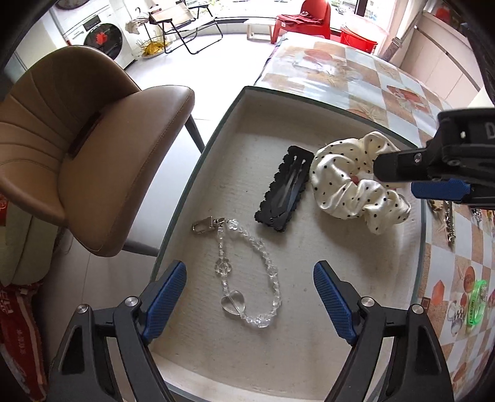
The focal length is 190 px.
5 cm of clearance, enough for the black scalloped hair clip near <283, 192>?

Yes

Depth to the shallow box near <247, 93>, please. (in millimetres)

176 mm

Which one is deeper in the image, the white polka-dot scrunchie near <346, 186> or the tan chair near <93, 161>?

The tan chair

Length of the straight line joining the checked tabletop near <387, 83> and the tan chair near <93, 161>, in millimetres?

681 mm

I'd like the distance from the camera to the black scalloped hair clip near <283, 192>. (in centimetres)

16.1 cm

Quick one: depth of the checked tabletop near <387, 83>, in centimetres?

22.4 cm

